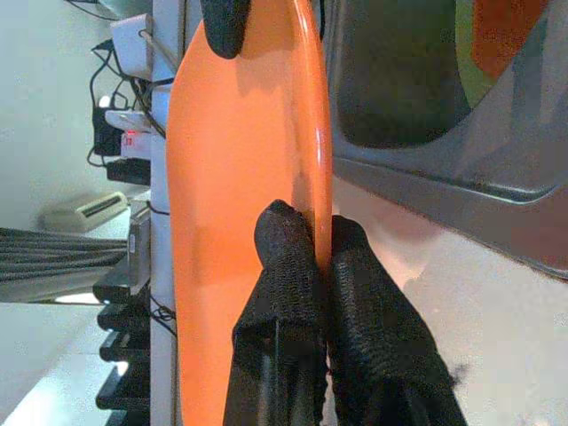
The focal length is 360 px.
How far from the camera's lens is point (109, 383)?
69.5 cm

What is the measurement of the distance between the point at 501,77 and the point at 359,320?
0.131 meters

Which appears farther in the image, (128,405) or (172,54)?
(128,405)

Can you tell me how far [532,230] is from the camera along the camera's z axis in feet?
0.384

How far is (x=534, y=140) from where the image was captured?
121 millimetres

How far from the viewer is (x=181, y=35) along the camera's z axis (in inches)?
19.85

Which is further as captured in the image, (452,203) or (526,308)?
(452,203)

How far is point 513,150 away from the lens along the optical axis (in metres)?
0.131

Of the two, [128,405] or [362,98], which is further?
[128,405]

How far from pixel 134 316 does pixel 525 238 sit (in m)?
0.671

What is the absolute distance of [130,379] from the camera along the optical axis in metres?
0.703

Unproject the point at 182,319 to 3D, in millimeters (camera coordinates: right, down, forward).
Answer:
(-80, 81, 275)

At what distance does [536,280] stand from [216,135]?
162mm

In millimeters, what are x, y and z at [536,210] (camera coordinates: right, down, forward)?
(82, -1, 116)

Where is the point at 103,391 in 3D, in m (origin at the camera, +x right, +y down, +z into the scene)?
(-0.350, 0.339, 0.680)

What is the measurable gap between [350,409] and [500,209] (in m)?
0.106

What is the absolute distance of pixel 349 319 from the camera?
6.4 centimetres

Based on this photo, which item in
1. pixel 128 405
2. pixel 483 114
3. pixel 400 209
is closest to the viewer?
pixel 483 114

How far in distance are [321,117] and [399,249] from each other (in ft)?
0.572

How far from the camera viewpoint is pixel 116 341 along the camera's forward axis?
2.226 ft

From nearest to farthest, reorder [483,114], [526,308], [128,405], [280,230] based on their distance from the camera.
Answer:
[280,230] → [526,308] → [483,114] → [128,405]

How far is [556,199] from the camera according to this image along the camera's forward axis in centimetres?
11.0

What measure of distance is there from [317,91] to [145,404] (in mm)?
759
